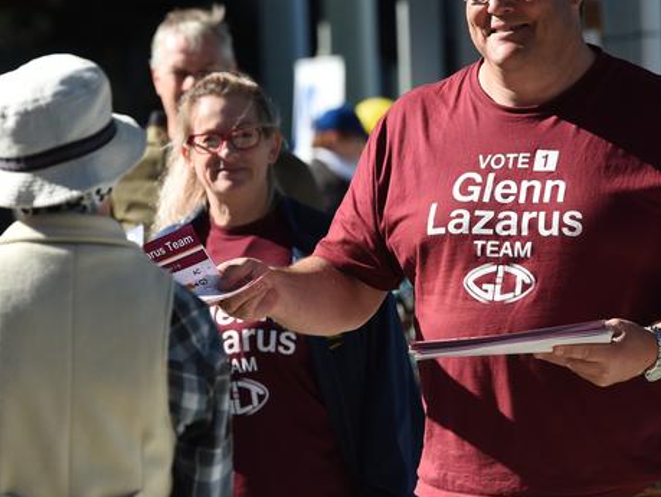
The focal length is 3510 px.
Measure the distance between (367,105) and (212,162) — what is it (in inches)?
490

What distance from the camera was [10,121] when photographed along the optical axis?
6.37 meters

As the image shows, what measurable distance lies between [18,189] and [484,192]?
139cm

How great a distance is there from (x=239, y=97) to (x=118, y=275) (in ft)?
10.1

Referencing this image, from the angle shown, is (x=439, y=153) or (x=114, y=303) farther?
(x=439, y=153)

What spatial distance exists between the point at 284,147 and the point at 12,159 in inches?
153

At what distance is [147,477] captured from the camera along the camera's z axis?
6.37 m

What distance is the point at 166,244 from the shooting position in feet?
25.7

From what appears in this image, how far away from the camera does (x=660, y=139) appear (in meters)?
7.29

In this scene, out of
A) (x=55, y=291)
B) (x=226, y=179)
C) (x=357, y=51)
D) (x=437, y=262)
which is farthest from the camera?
(x=357, y=51)

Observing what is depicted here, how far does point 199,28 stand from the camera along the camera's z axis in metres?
11.3

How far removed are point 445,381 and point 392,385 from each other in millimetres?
1430

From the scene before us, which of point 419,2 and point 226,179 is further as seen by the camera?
point 419,2

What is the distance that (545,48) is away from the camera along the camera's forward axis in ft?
24.5

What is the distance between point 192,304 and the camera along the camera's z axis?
21.2 ft

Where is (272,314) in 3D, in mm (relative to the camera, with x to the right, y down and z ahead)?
(-130, 150, 7946)

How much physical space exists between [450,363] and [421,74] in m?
14.1

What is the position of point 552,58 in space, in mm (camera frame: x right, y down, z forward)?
(474, -406, 7492)

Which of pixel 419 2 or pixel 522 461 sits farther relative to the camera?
pixel 419 2

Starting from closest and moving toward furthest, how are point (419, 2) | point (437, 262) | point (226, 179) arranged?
point (437, 262) < point (226, 179) < point (419, 2)

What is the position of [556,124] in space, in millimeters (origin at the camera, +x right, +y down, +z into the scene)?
(480, -263, 7451)

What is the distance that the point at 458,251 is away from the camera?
7.44 metres

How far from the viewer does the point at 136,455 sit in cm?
633
